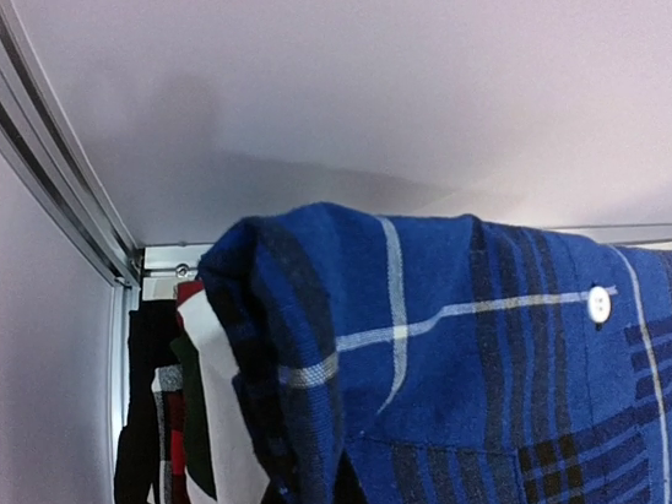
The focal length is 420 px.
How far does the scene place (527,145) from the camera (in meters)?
0.271

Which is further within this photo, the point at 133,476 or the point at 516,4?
the point at 133,476

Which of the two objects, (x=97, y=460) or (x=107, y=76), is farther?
(x=97, y=460)

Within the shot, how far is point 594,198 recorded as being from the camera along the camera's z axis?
35.5cm

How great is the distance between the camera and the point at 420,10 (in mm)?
167

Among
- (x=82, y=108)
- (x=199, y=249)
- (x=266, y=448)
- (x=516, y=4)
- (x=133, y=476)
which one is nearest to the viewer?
(x=266, y=448)

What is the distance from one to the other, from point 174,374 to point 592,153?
33.3 centimetres

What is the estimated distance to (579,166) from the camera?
0.301m

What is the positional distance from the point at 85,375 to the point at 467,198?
0.336m

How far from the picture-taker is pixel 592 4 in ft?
0.528

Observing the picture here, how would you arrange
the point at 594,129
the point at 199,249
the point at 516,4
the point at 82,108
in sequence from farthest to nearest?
1. the point at 199,249
2. the point at 594,129
3. the point at 82,108
4. the point at 516,4

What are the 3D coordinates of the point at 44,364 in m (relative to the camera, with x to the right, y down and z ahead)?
(-0.182, 0.072, 0.212)

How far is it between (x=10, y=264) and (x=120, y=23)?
0.142 m

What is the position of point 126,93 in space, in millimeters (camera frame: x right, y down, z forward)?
(-109, -83, 188)

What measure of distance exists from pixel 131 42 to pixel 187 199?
0.144 metres

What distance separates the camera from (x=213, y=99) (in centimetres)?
20.5

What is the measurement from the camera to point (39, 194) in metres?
0.209

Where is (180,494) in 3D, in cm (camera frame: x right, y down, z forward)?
(-7.1, 11.5, 16.4)

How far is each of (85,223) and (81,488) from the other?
195mm

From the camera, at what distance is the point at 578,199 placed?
35.3 centimetres

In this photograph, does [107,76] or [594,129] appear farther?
[594,129]

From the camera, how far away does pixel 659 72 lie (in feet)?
0.669

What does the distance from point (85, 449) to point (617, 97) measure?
0.455m
